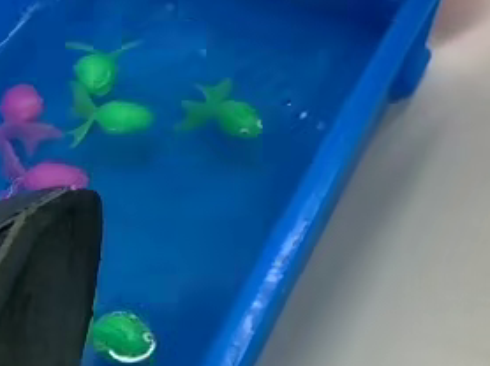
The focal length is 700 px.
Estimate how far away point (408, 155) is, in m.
0.332
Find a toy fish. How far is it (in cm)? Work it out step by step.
Position in the image: (233, 115)
Endpoints: (183, 102), (255, 110)
Apparent size = √((255 − 183)² + (110 − 102)²) = 72 px
Physical size ≈ 3.3 cm
Distance from the camera = focal length × physical size ÷ apparent size = 700 × 3.3 ÷ 72 = 32.1 cm
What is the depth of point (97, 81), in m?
0.311
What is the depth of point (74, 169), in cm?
28.3
